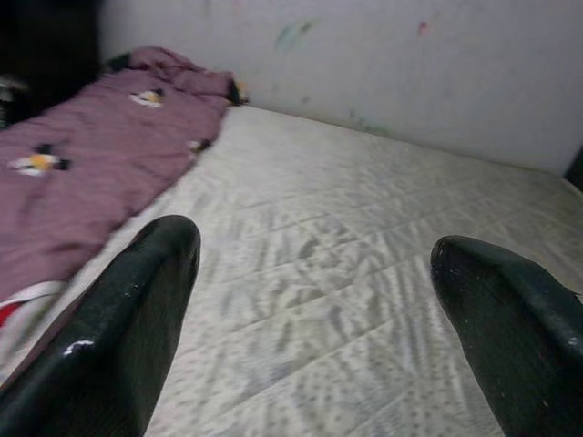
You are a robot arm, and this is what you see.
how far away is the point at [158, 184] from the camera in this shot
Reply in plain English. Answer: Somewhere near 78.5 cm.
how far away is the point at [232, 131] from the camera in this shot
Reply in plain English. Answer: Somewhere near 112.4 cm.
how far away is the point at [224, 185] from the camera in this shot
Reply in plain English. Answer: Somewhere near 85.3 cm.
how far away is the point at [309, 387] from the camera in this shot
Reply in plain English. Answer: Somewhere near 47.1 cm.
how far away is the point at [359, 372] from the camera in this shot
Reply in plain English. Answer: Somewhere near 50.3 cm.
